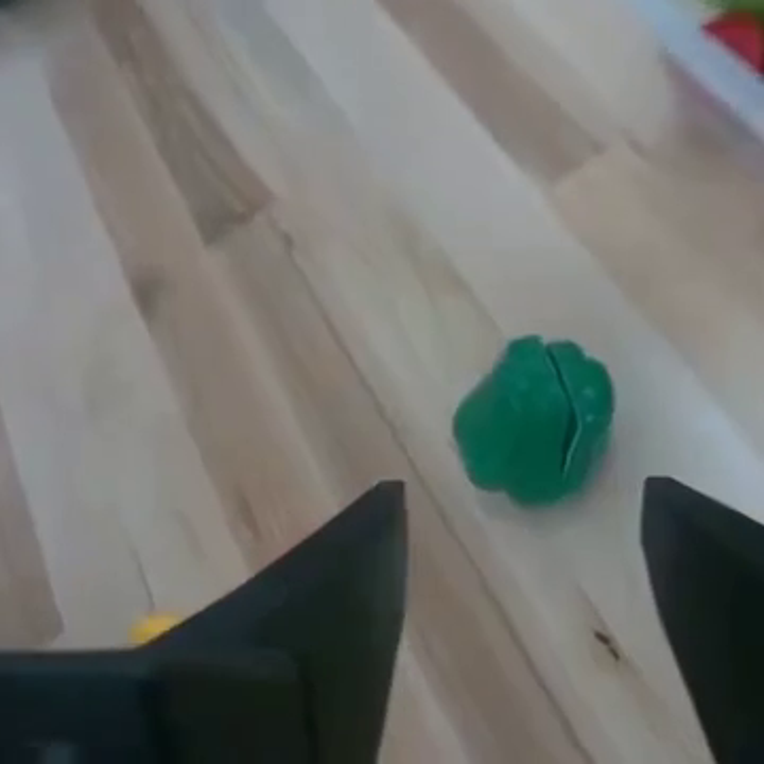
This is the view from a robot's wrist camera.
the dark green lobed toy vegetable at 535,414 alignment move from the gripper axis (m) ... 0.01 right, then 0.02 down
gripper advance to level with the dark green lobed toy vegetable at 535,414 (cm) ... 8
